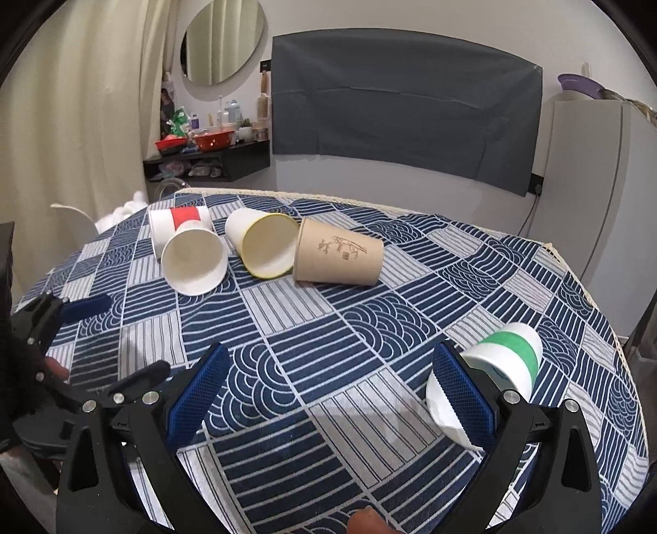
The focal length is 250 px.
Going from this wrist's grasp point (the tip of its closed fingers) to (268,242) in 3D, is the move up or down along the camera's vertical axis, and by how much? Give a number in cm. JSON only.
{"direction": "up", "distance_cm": 7.2}

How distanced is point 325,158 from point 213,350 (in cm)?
106.1

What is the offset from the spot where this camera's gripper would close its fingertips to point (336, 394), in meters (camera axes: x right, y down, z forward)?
(0.005, 0.051, 0.042)

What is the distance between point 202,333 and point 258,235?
11.5cm

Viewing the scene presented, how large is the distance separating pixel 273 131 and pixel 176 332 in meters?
1.086

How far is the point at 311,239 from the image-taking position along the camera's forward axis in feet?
0.784

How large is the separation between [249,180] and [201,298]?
1100mm

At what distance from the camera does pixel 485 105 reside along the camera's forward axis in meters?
0.652

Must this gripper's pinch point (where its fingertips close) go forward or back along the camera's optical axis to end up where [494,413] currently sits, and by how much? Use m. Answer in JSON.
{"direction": "back", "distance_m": 0.071}

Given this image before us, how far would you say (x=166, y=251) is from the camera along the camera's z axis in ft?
0.704

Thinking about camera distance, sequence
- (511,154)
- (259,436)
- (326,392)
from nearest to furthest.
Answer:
(259,436) < (326,392) < (511,154)

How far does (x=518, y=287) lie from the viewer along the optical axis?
0.932ft

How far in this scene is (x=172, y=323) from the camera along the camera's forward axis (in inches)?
8.44

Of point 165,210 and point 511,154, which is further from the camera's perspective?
point 511,154

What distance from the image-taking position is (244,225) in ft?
0.818

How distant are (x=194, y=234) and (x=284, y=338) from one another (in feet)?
0.447

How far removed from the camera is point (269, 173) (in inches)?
45.15

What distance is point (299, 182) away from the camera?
3.677 feet

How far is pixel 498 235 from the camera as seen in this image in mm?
406

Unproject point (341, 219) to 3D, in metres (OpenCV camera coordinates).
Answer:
(0.024, -0.095, 0.428)

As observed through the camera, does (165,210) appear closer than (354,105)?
Yes

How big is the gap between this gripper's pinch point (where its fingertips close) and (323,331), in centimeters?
9.3

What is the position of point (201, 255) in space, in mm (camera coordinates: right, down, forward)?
(-138, -20, 252)

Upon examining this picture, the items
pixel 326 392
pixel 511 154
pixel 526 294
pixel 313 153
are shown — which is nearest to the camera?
pixel 326 392

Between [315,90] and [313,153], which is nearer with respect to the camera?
[315,90]

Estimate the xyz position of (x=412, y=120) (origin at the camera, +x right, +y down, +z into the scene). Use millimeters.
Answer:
(326, -586, 799)

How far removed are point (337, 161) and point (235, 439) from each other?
1.056 meters
